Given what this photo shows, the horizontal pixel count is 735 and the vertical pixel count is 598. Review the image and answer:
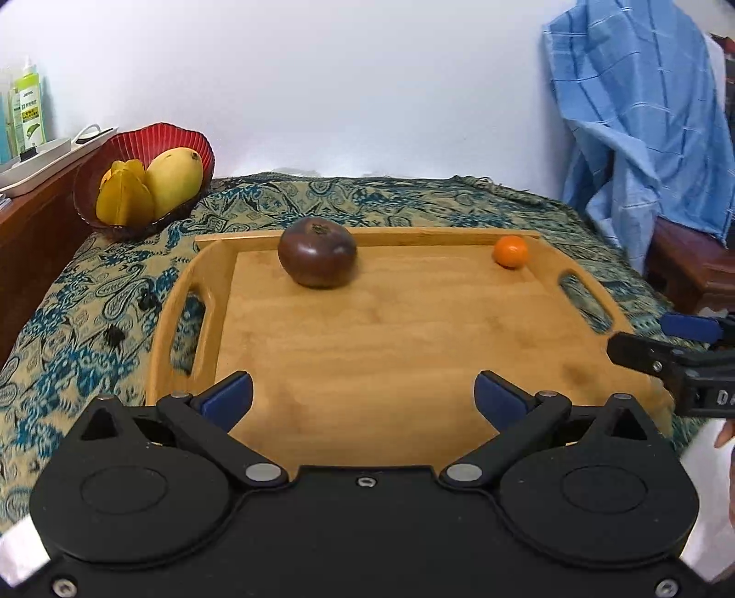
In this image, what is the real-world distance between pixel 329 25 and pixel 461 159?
0.38 meters

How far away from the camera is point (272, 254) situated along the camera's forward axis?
1.060 ft

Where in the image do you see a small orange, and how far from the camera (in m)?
(510,251), 0.324 m

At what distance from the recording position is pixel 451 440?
0.19 metres

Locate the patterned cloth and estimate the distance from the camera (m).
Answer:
(83, 295), 0.278 m

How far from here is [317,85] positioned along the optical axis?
0.54 meters

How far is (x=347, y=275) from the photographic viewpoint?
0.29 metres

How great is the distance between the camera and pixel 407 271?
318mm

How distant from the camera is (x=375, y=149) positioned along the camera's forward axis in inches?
25.04

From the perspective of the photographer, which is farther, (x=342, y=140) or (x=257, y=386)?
(x=342, y=140)

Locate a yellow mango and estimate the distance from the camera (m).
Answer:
(175, 177), 0.359 m

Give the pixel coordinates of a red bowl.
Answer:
(184, 143)

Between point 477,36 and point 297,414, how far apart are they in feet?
2.29

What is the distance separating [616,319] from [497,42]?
58.7 centimetres

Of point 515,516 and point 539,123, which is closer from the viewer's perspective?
point 515,516

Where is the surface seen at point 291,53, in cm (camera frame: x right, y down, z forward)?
(-13.5, -42.2, 49.7)

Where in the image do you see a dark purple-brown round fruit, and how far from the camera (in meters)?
[317, 253], 0.267 meters

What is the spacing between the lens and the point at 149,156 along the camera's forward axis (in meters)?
0.45

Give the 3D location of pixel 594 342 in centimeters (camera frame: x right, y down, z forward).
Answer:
(20.1, 4.6, 25.2)

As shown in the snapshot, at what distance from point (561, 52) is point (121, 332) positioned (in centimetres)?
84.9

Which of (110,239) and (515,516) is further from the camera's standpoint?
(110,239)

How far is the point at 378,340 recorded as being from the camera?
24.9 cm

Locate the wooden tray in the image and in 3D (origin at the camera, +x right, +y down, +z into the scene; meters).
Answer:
(368, 341), at (0.001, 0.037, 0.247)
